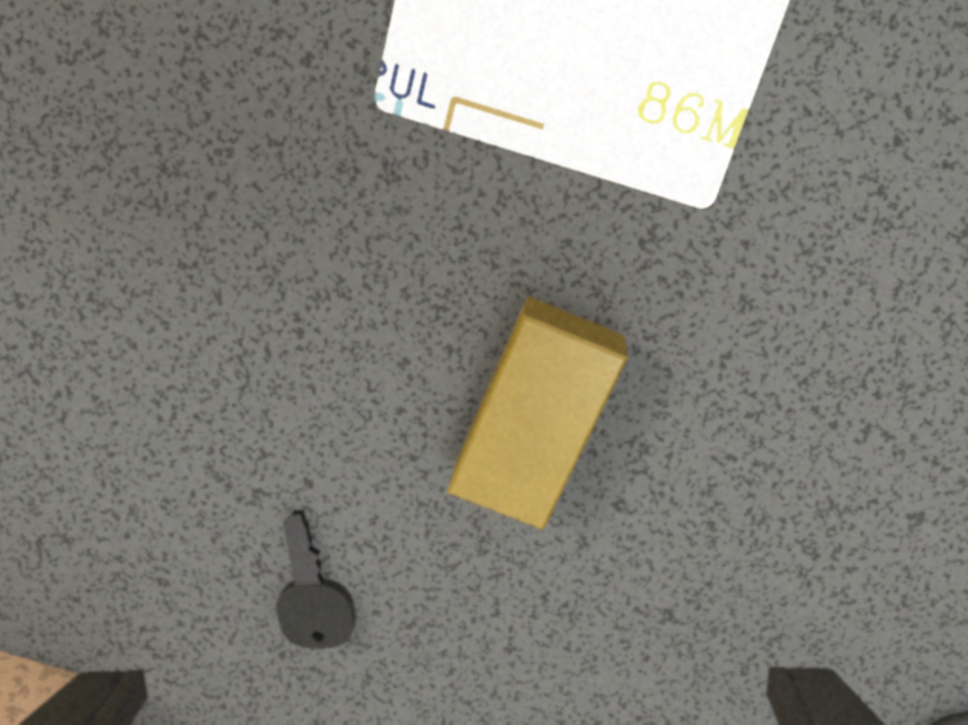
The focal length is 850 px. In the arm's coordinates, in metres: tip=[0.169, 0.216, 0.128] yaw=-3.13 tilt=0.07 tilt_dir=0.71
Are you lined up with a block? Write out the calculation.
Block: at (538, 412)
Going straight down, the gripper lands at: (510, 400)
Offset right in the image ≈ 0.007 m
Offset up in the image ≈ -0.003 m
Image right, in the arm's axes = (cos(yaw), sin(yaw)) = (cos(-3.13), sin(-3.13)) = (-1.000, -0.012)
Image up, in the arm's axes = (-sin(yaw), cos(yaw)) = (0.012, -1.000)
Move = offset right * image right + offset up * image up = 0.007 * (-1.000, -0.012) + (-0.003) * (0.012, -1.000) = (-0.007, 0.003) m
Target = tip + move = (0.169, 0.216) + (-0.007, 0.003) = (0.162, 0.219) m
Distance to move = sqrt((-0.007)^2 + 0.003^2) = 0.008 m
Lined up (within 0.02 m)? 0.008 < 0.02, so yes
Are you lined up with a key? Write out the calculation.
Key: at (312, 595)
Going straight down, the gripper lands at: (510, 400)
Offset right in the image ≈ -0.061 m
Offset up in the image ≈ -0.069 m
Image right, in the arm's axes = (cos(yaw), sin(yaw)) = (cos(-3.13), sin(-3.13)) = (-1.000, -0.012)
Image up, in the arm's axes = (-sin(yaw), cos(yaw)) = (0.012, -1.000)
Move = offset right * image right + offset up * image up = -0.061 * (-1.000, -0.012) + (-0.069) * (0.012, -1.000) = (0.060, 0.070) m
Target = tip + move = (0.169, 0.216) + (0.060, 0.070) = (0.229, 0.286) m
Distance to move = sqrt(0.060^2 + 0.070^2) = 0.092 m
Lined up (within 0.02 m)? 0.092 >= 0.02, so no
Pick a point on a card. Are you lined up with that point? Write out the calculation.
Card: at (587, 74)
Going straight down, the gripper lands at: (510, 400)
Offset right in the image ≈ 0.018 m
Offset up in the image ≈ 0.077 m
Image right, in the arm's axes = (cos(yaw), sin(yaw)) = (cos(-3.13), sin(-3.13)) = (-1.000, -0.012)
Image up, in the arm's axes = (-sin(yaw), cos(yaw)) = (0.012, -1.000)
Move = offset right * image right + offset up * image up = 0.018 * (-1.000, -0.012) + 0.077 * (0.012, -1.000) = (-0.017, -0.077) m
Target = tip + move = (0.169, 0.216) + (-0.017, -0.077) = (0.152, 0.139) m
Distance to move = sqrt((-0.017)^2 + (-0.077)^2) = 0.079 m
Lined up (within 0.02 m)? 0.079 >= 0.02, so no
